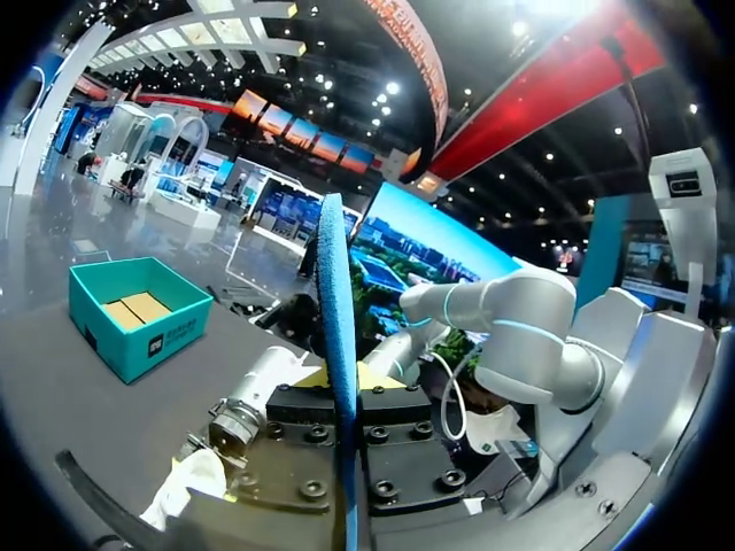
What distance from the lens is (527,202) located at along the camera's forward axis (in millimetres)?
5564

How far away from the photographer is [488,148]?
4250 millimetres

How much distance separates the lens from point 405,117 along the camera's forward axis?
504.2 centimetres

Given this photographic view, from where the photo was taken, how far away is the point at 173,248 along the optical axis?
9.862 ft

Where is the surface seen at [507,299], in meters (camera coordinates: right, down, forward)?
(0.208, 0.036, 0.293)

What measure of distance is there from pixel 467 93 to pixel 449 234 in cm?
381.3

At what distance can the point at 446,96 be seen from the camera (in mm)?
3819

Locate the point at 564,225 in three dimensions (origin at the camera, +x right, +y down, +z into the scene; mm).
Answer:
(5907, -1366, 4964)

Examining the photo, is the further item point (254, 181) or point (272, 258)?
point (254, 181)

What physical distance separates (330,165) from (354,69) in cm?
302.5

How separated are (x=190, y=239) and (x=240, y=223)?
2.597m

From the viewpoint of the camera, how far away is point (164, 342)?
1.420 ft

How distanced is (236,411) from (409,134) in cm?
681.0

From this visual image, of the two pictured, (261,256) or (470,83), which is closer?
(470,83)

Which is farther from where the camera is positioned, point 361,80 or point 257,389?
point 361,80

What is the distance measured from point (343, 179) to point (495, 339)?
6977 millimetres

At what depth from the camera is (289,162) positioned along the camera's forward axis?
6.357 m

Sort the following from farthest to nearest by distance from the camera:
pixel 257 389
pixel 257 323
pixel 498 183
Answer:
pixel 498 183 → pixel 257 323 → pixel 257 389

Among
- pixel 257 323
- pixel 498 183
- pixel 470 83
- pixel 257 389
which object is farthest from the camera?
pixel 498 183

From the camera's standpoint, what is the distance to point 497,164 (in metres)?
5.042

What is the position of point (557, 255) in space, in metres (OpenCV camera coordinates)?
(6.275, -0.564, 5.706)

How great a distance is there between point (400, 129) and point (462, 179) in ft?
7.535

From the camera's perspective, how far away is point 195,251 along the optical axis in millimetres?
3456
